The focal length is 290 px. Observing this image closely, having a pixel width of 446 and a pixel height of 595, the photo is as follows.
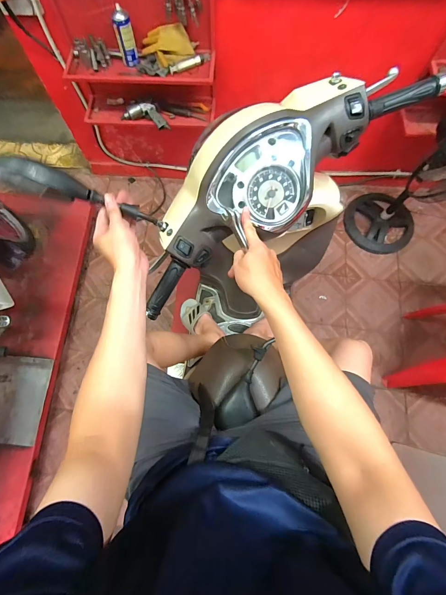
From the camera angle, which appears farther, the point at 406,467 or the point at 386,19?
the point at 386,19

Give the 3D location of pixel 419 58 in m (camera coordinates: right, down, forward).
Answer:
(0.794, -0.964, 1.236)

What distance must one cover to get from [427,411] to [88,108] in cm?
224.3

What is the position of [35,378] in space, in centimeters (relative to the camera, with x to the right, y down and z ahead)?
(-93.1, 40.1, 139.5)

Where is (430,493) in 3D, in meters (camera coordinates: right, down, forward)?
(0.684, 0.651, 0.976)

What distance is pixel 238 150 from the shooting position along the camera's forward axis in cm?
49.3

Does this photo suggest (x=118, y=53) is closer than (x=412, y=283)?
Yes

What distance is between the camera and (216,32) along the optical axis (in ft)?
3.836

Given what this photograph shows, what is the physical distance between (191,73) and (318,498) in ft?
4.766

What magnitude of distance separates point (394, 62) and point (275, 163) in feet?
4.012

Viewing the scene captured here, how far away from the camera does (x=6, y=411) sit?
1.286m

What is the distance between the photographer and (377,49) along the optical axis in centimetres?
123.6

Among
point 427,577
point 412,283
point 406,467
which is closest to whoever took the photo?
point 427,577

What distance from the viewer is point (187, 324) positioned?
1.122m

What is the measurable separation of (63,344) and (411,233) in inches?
81.59

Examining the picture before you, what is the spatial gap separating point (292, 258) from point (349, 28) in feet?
3.230

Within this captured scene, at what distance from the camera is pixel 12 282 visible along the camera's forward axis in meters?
1.274

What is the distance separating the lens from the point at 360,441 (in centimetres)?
33.7

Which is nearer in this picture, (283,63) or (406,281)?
(283,63)

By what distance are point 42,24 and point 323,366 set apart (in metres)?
1.610

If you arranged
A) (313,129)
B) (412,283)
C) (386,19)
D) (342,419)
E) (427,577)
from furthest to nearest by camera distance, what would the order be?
(412,283)
(386,19)
(313,129)
(342,419)
(427,577)

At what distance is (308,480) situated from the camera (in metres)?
0.386

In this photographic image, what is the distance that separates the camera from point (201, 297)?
121.4 centimetres
